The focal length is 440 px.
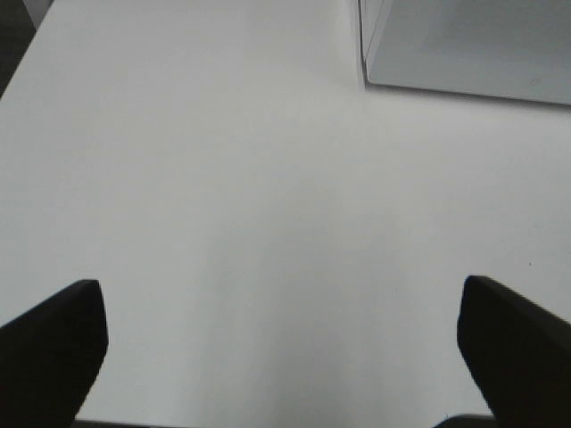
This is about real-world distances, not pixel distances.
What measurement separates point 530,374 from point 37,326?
0.102m

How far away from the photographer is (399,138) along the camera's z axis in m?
0.460

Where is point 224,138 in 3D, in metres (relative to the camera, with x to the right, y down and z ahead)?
(-0.059, -0.056, 0.440)

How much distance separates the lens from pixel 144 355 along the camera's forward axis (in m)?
0.323

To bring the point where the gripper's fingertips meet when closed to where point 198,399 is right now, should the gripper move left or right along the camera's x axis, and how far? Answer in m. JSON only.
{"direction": "left", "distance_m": 0.059}

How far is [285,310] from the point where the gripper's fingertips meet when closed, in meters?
0.237

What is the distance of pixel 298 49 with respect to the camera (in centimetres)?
52.0

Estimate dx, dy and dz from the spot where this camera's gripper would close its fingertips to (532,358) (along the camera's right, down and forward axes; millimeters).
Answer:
(51, 2, -29)

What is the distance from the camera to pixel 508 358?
10.0 cm

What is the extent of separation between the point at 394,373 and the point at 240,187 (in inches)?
7.97

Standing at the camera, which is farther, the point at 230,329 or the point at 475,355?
the point at 230,329

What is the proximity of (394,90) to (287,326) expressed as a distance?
0.294 metres

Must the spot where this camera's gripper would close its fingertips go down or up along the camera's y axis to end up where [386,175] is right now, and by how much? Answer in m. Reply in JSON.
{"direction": "up", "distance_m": 0.051}

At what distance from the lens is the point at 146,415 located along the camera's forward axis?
11.93 inches

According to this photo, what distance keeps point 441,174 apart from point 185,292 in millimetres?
269

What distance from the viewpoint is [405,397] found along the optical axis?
32.4cm

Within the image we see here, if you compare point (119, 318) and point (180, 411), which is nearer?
point (180, 411)

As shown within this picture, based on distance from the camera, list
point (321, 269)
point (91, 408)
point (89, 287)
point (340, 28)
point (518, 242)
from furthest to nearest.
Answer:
point (340, 28)
point (518, 242)
point (321, 269)
point (91, 408)
point (89, 287)

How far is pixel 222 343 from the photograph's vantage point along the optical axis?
33.2cm

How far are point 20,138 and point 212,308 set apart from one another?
0.250m

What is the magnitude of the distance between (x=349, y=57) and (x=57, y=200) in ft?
1.140

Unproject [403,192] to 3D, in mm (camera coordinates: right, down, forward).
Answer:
(115, -2, 424)

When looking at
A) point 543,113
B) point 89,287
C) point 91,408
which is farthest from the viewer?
point 543,113

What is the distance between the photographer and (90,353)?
0.364 ft

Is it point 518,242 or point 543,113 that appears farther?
point 543,113

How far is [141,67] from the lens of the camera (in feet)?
1.581

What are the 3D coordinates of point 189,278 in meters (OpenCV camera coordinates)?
(-0.076, 0.068, 0.358)
